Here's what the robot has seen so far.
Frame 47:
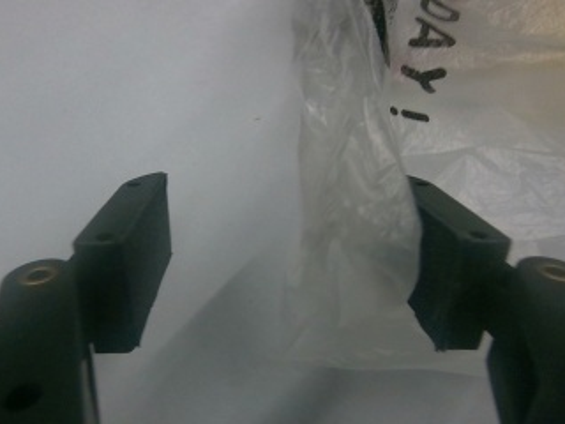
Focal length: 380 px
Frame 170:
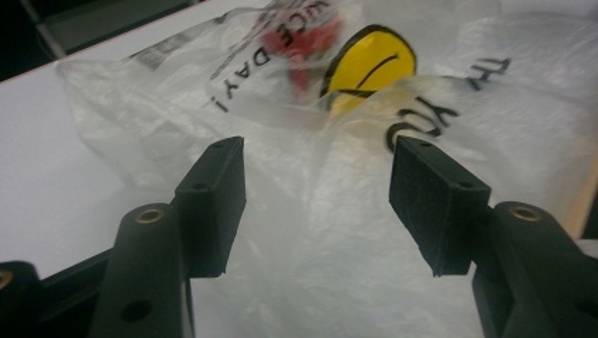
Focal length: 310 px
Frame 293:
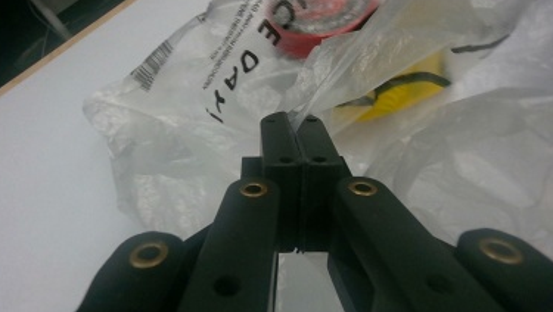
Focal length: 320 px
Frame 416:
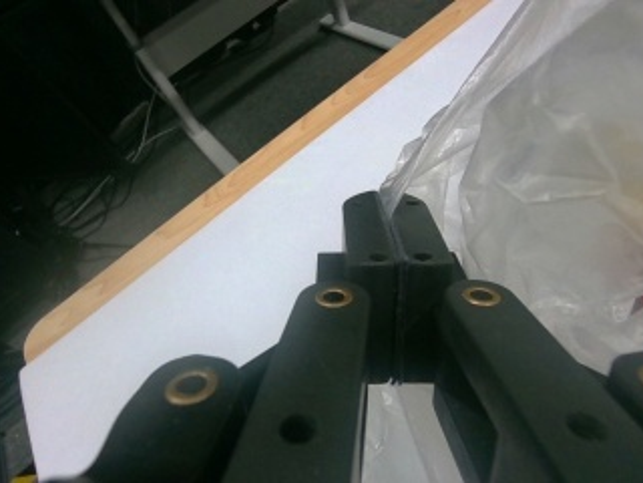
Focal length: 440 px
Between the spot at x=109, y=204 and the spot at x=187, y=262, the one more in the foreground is the spot at x=187, y=262.
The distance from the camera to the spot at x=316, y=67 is 68.2 in.
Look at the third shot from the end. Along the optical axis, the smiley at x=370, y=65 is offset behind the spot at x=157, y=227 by 6.4 in.
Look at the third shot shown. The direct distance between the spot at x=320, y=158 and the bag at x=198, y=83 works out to 5.7 in.
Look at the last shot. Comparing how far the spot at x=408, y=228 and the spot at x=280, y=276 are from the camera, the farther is the spot at x=280, y=276.
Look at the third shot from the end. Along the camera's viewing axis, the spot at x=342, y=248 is 7.0 in out.
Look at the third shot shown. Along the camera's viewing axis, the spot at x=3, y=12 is 53.7 in out.
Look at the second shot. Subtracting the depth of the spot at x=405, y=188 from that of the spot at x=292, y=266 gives 2.9 in.
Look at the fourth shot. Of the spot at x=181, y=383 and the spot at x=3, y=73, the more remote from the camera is the spot at x=3, y=73.
